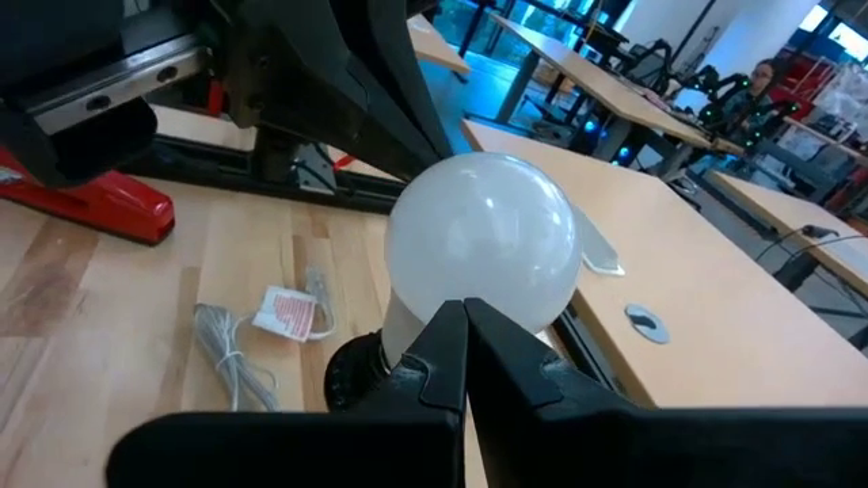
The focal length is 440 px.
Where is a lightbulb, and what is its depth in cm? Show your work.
Location: (483, 232)
Edge pixels: (390, 268), (575, 226)
Apparent span = √((575 - 390)² + (268 - 226)²) = 190 px
Real span ≈ 5.5 cm
Distance = focal length × real span / apparent span = 440 × 5.5 / 190 = 12.7 cm
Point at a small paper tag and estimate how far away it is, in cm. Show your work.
Location: (285, 316)
Edge pixels: (262, 304), (312, 321)
Apparent span = √((312 - 262)² + (321 - 304)²) = 53 px
Real span ≈ 5.2 cm
Distance = focal length × real span / apparent span = 440 × 5.2 / 53 = 43.2 cm
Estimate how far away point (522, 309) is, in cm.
12.0
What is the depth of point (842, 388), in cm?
77.2
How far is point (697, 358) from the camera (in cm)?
66.1
